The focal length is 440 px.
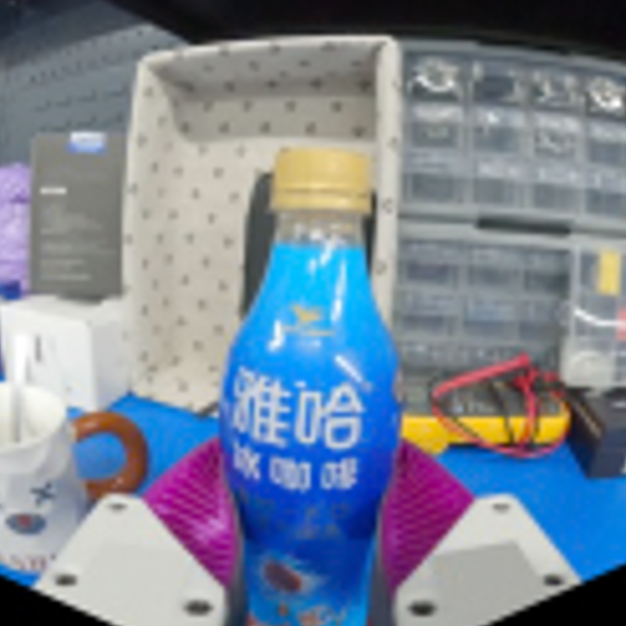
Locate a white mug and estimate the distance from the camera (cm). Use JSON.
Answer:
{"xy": [12, 460], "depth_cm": 16.5}

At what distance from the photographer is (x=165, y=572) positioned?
7.4 centimetres

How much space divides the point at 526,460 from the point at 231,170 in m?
0.406

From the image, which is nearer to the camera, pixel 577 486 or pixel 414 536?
pixel 414 536

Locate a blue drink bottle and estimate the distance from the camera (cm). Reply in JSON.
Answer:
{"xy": [307, 404], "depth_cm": 10.5}

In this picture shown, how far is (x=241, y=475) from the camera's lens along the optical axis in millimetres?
115

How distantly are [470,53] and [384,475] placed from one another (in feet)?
1.368

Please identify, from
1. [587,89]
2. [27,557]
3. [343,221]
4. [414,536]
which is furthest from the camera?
[587,89]

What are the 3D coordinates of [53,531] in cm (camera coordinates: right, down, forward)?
(-13.5, 12.2, 18.4)

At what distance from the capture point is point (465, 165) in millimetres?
402

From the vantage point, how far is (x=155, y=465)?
33.1cm

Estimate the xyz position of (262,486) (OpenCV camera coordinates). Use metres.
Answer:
(-0.013, 0.046, 0.112)

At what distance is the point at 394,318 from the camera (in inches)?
17.89

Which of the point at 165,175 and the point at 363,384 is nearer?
the point at 363,384

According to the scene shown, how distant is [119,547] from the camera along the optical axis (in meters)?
0.079

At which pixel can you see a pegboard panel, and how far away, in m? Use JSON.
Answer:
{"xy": [83, 83], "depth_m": 0.674}

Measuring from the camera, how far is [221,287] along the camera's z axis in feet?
1.570

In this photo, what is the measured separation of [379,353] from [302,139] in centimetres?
35.7

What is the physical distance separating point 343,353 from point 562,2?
0.464 meters

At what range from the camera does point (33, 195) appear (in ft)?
1.421
